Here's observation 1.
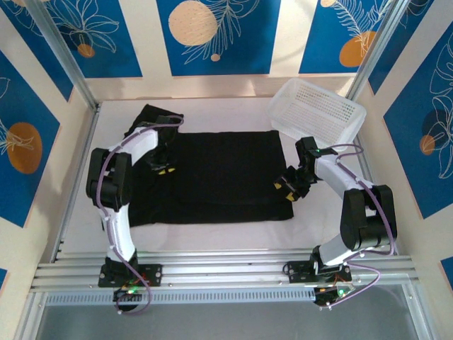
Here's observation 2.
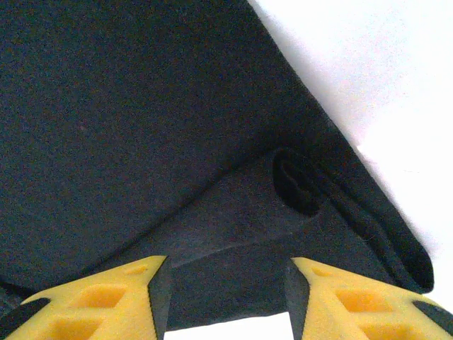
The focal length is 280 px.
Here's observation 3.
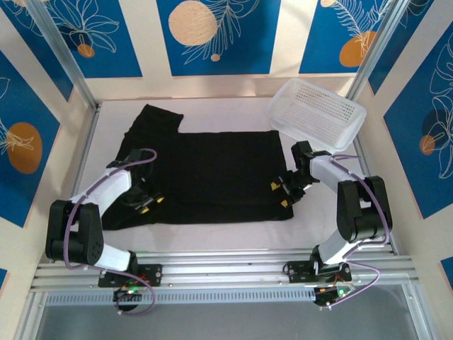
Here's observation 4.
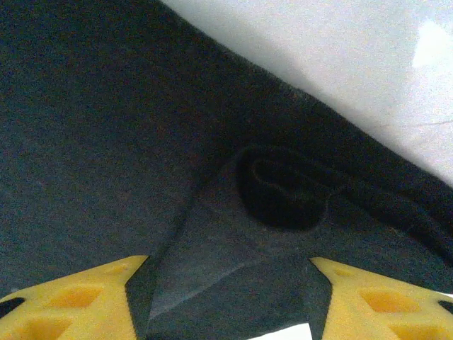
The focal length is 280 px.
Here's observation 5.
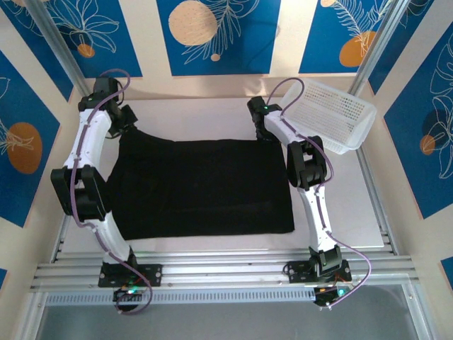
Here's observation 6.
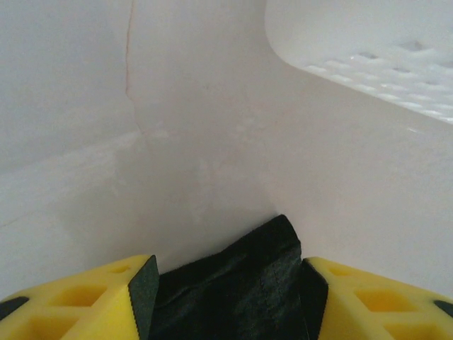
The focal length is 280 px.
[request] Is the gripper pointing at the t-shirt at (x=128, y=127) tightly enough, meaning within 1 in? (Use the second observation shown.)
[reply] no
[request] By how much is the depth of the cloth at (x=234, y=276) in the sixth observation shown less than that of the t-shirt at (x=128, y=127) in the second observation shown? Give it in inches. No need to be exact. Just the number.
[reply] 1
